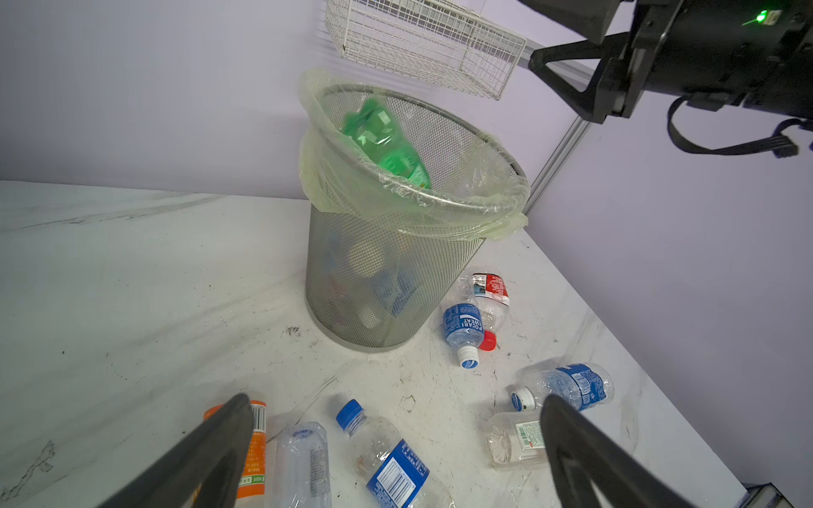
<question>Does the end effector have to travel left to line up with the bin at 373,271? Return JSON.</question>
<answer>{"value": true}</answer>
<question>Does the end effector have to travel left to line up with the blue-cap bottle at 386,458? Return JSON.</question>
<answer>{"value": true}</answer>
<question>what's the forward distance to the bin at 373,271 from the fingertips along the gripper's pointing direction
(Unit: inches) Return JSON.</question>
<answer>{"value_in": 8.4}</answer>
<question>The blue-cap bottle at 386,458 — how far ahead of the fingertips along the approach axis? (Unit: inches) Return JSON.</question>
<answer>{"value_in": 4.5}</answer>
